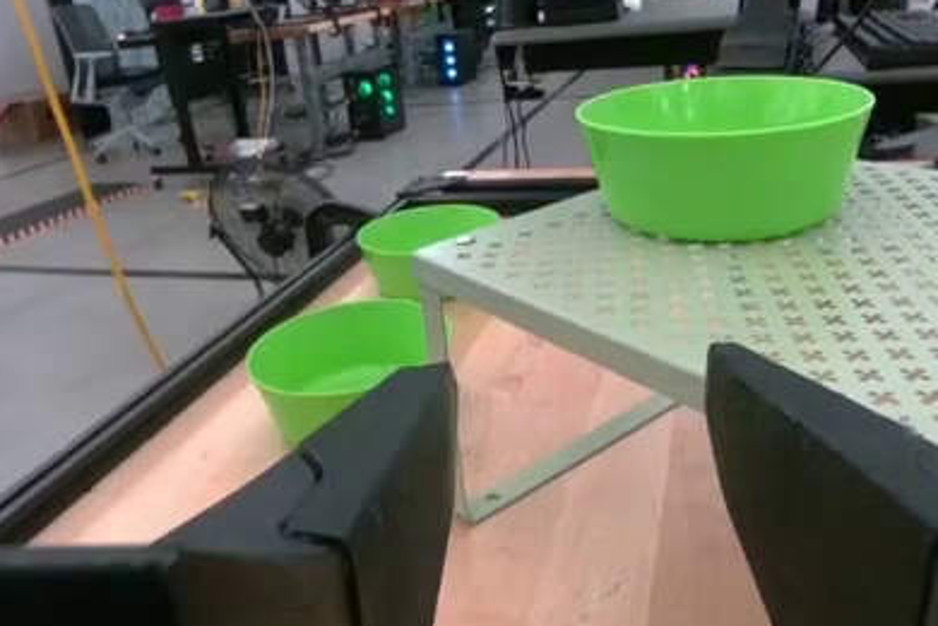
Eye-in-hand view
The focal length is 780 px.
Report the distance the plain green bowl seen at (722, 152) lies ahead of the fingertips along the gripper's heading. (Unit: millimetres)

176 mm

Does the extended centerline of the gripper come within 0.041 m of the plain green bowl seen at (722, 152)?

No

